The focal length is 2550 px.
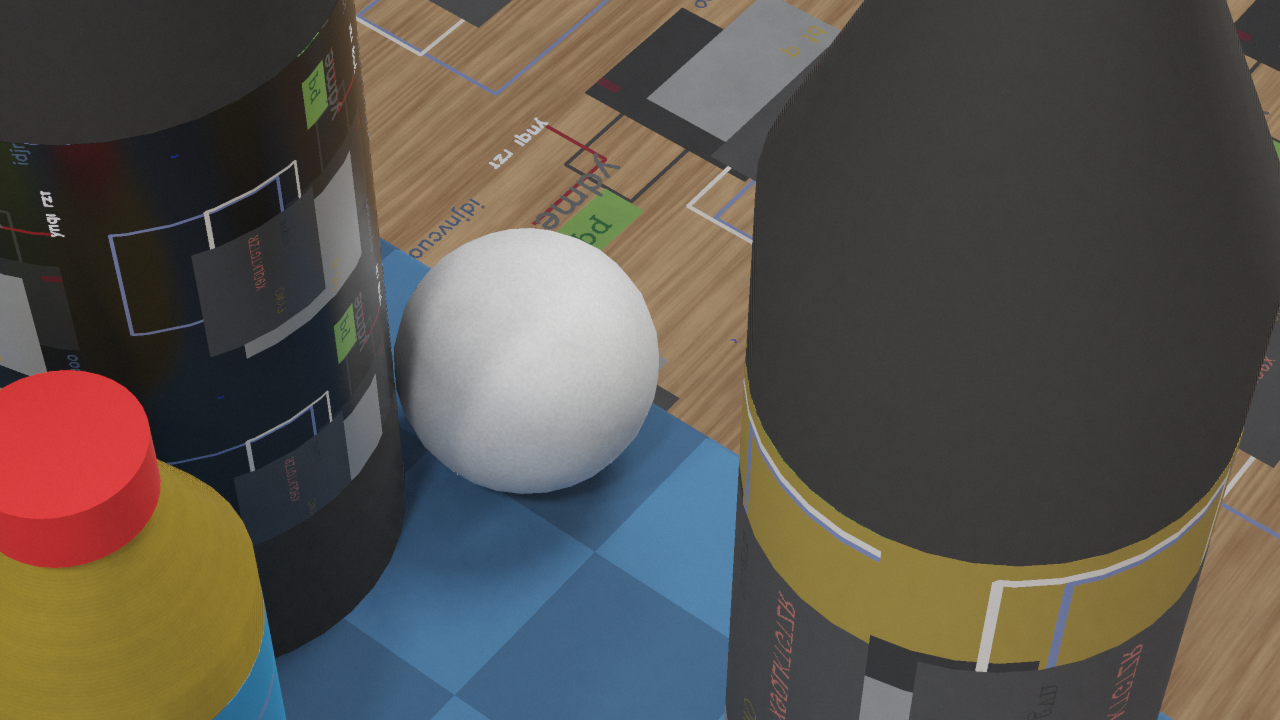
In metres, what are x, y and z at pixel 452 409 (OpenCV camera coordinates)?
(-0.039, 0.010, 0.524)

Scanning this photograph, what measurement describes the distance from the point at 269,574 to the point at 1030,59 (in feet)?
0.80

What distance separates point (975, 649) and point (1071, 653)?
0.01 m

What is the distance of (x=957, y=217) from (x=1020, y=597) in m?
0.07

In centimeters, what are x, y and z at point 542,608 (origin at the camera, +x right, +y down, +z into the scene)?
(-2.1, 5.3, 54.0)

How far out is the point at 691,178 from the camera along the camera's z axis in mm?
1843

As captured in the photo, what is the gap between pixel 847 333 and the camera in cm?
34.2

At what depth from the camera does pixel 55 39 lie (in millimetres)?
393

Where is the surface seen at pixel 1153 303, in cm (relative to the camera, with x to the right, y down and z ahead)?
(6.7, -0.7, 33.2)

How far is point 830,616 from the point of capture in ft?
1.28

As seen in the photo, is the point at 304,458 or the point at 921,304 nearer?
the point at 921,304

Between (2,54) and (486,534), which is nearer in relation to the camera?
(2,54)

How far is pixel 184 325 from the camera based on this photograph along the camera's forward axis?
0.45m

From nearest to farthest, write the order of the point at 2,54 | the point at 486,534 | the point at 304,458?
the point at 2,54 < the point at 304,458 < the point at 486,534

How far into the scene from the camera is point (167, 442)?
1.541ft

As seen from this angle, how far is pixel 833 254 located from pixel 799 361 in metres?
0.02

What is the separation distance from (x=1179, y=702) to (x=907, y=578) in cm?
123.4

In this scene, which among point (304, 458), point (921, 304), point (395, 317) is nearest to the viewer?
point (921, 304)

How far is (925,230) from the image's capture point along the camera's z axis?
1.083 feet

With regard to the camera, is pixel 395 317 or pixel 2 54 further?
pixel 395 317

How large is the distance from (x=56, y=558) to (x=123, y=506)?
14 millimetres

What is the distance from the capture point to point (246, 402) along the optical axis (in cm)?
46.9

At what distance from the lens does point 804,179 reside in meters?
0.35
